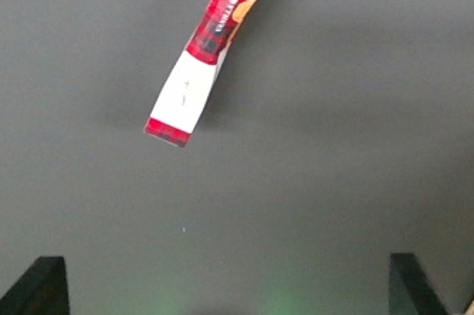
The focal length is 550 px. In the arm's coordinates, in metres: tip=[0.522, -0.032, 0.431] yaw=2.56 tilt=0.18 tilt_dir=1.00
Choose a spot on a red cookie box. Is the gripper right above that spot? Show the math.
Red cookie box: pixel (216, 31)
Spot straight below the gripper: (247, 12)
Offset right in the image ≈ -0.028 m
Offset up in the image ≈ -0.016 m
Image right, in the arm's axes = (cos(yaw), sin(yaw)) = (cos(2.56), sin(2.56)) = (-0.836, 0.549)
Image up, in the arm's axes = (-sin(yaw), cos(yaw)) = (-0.549, -0.836)
Move = offset right × image right + offset up × image up = -0.028 × (-0.836, 0.549) + (-0.016) × (-0.549, -0.836) = (0.032, -0.002) m
Goal = tip + move = (0.522, -0.032) + (0.032, -0.002) = (0.554, -0.034) m
Length of the move = √(0.032² + (-0.002)²) = 0.032 m
Lined up (within 0.02 m)? 0.032 ≥ 0.02, so no
